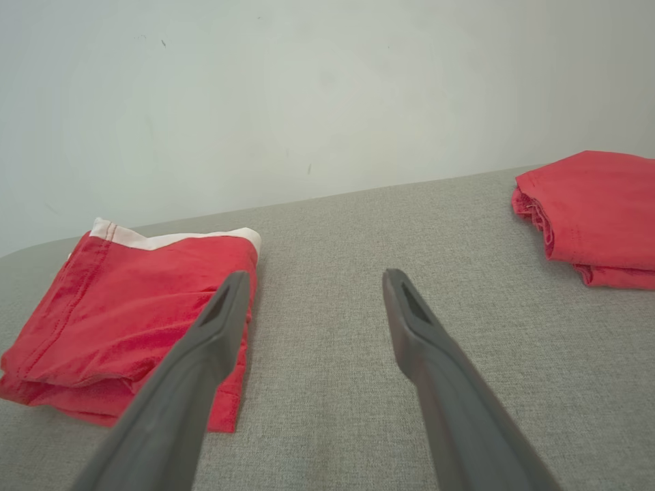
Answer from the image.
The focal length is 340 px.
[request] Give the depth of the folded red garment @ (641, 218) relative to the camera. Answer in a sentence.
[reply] The camera is 0.239 m from the folded red garment @ (641, 218).
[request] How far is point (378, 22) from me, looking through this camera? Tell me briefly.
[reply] About 0.528 m from the camera.
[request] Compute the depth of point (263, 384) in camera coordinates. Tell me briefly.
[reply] About 0.209 m from the camera.
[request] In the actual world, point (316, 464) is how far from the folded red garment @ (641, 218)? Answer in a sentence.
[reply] I'd say 0.282 m.
